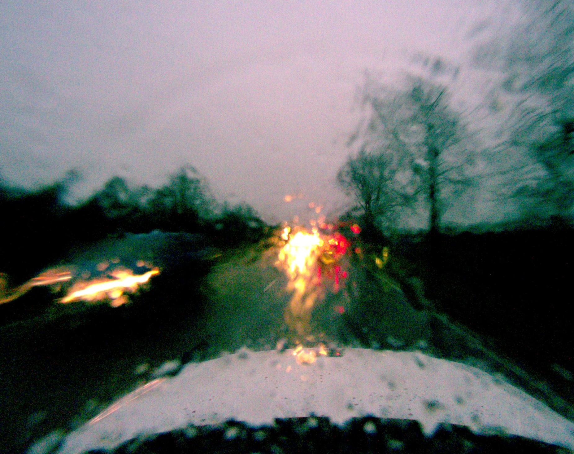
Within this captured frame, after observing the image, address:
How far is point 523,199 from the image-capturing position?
8.72 metres

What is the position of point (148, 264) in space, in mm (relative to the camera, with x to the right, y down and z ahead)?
(-2617, 718, 6072)

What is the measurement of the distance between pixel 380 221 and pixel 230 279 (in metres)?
21.2

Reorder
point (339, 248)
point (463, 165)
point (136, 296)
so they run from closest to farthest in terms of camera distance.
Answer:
point (136, 296)
point (463, 165)
point (339, 248)

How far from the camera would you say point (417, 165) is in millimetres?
13383

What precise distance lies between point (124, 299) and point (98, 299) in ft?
1.37

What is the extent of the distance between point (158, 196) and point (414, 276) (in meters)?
19.0

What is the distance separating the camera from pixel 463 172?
1239cm

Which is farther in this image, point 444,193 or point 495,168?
point 444,193

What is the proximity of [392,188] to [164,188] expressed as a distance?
20.1 meters

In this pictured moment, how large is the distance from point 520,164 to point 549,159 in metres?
1.42

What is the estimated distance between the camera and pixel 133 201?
21.4m

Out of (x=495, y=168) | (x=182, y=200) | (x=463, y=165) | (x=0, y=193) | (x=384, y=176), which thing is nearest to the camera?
(x=495, y=168)

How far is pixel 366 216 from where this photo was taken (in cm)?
3000

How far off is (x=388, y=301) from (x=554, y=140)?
8427mm

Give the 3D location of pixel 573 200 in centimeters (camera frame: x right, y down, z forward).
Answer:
(802, -73, 763)

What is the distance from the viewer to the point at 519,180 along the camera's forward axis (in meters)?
8.74

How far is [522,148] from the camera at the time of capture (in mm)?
8132

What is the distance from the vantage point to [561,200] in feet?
24.9

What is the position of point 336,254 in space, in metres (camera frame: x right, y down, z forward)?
(3.10, 1.70, 18.37)

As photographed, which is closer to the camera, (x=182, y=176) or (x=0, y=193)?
(x=0, y=193)

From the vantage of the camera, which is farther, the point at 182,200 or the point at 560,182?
the point at 182,200

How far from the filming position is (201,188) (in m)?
31.5
